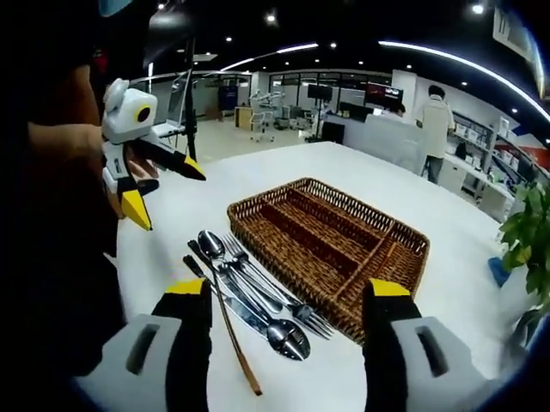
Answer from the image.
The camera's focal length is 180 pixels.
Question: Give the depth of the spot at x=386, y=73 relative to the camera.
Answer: 3.292 m

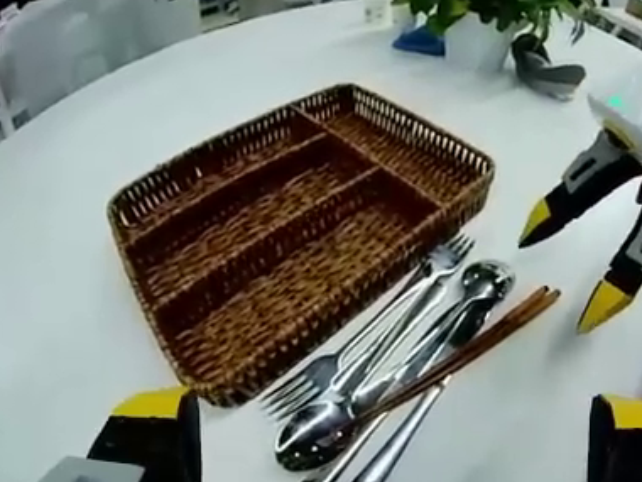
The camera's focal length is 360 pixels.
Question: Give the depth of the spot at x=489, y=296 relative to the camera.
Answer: 0.285 m

